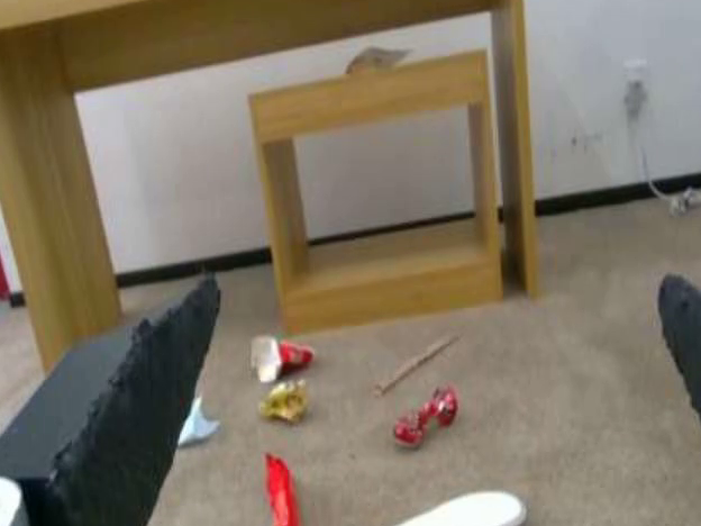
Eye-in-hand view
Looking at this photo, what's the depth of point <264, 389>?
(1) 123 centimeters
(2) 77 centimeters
1

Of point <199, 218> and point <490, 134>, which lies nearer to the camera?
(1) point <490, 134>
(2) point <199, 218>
1

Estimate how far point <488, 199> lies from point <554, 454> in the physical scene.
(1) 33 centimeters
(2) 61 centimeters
2

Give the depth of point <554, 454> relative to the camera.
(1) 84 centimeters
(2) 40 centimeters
1

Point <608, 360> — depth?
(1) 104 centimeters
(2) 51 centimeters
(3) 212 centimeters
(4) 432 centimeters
1

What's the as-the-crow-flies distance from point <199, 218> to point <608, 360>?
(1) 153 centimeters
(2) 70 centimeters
1

